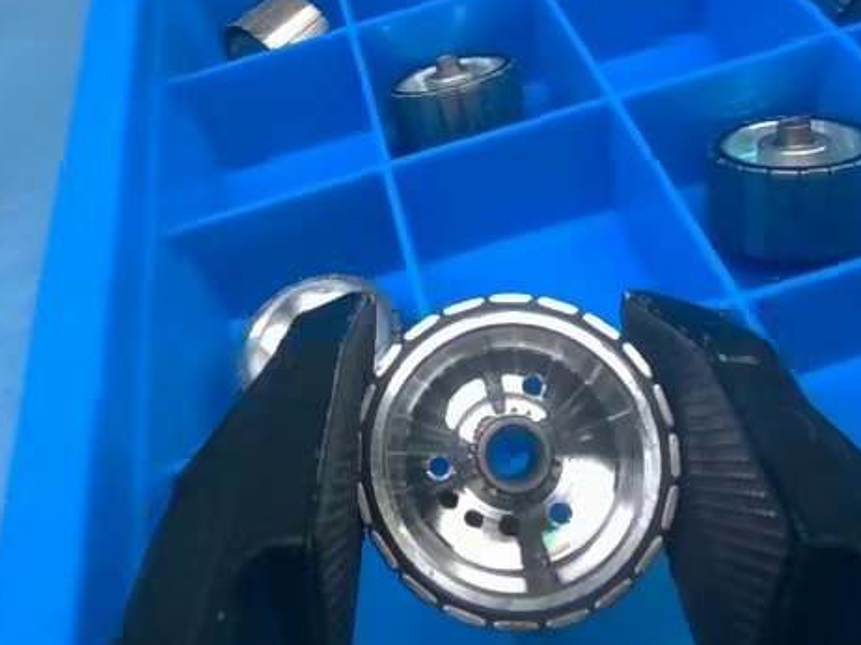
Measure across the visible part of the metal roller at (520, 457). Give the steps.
Actual span ≈ 3.9 cm
Endpoints: (513, 631), (527, 297)
Span in pixels = sqrt((527 - 513)^2 + (631 - 297)^2) = 334 px
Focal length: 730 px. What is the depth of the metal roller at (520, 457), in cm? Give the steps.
Distance = focal length * actual span / span in pixels = 730 * 3.9 / 334 = 8.5 cm
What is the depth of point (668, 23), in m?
0.206
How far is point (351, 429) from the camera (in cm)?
8.5
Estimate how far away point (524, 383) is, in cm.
9.3
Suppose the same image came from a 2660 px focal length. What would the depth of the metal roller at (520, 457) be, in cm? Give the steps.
Distance = focal length * actual span / span in pixels = 2660 * 3.9 / 334 = 31.1 cm
